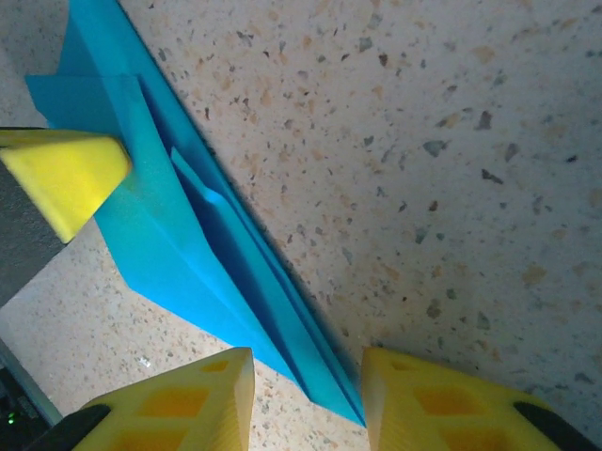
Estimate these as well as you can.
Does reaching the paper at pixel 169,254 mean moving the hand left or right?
Left.
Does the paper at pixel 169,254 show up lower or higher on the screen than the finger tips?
Higher.
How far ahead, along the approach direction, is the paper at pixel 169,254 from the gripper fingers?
5.5 cm.
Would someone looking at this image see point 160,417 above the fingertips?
No.
